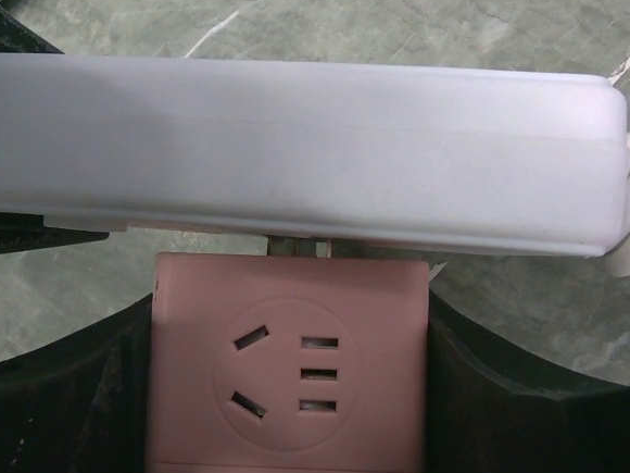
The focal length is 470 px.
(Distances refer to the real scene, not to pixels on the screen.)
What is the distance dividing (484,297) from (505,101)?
89 millimetres

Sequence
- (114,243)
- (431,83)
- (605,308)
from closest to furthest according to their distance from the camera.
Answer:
1. (431,83)
2. (605,308)
3. (114,243)

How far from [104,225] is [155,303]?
2.0 centimetres

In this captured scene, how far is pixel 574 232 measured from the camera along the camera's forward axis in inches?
3.03

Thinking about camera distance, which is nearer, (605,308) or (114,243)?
(605,308)

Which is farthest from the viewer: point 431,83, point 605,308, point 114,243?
point 114,243

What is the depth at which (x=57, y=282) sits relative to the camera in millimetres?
211

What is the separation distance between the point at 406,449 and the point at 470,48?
12.4 centimetres

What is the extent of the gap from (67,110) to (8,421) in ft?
0.17

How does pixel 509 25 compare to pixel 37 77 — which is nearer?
pixel 37 77

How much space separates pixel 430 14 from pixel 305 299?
0.372ft

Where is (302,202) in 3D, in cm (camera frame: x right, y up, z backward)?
(-0.2, 0.6, -7.9)

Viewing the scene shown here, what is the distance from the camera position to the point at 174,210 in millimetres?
81

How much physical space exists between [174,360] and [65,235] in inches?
1.67

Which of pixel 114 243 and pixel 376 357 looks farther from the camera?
pixel 114 243

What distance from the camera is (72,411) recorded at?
0.07m

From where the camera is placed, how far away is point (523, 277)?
0.15 metres

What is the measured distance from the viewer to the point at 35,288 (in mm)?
215

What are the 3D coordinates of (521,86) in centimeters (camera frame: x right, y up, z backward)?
(3.5, 2.5, -7.9)

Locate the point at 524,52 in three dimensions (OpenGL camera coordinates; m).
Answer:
(0.066, 0.058, -0.147)

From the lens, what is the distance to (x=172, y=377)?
0.10 m

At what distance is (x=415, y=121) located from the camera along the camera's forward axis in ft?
0.26

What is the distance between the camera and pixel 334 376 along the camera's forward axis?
9.8 cm
